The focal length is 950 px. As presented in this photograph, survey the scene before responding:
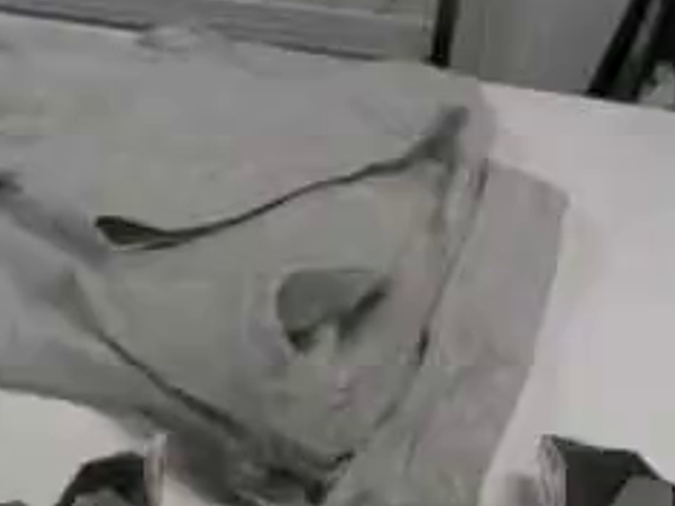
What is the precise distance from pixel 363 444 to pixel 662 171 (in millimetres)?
270

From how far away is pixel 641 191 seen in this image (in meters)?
0.418

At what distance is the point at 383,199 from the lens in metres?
0.359

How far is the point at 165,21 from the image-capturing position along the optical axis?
97.3cm

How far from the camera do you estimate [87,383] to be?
25.3 centimetres

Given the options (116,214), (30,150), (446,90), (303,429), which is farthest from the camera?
(446,90)

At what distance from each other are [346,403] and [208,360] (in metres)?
0.040

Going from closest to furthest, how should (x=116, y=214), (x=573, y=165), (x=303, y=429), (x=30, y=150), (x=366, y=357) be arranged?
(x=303, y=429) → (x=366, y=357) → (x=116, y=214) → (x=30, y=150) → (x=573, y=165)

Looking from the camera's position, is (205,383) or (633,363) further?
(633,363)

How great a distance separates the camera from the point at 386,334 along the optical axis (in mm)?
278

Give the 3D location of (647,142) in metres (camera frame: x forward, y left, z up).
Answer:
(0.474, -0.155, 0.055)

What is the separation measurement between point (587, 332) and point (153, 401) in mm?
141

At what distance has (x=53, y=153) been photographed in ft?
1.200

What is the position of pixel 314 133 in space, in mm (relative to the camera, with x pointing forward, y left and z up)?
(432, 10, 54)

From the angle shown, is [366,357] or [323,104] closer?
[366,357]

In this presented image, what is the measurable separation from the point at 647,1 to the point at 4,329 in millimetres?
810

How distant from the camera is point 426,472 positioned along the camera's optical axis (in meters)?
0.227

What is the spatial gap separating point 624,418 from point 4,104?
0.317 metres

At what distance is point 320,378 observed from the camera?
253 mm

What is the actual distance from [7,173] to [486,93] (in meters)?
0.277

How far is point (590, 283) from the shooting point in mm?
334

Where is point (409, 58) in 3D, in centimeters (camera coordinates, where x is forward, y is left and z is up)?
(91.7, -6.9, 18.5)
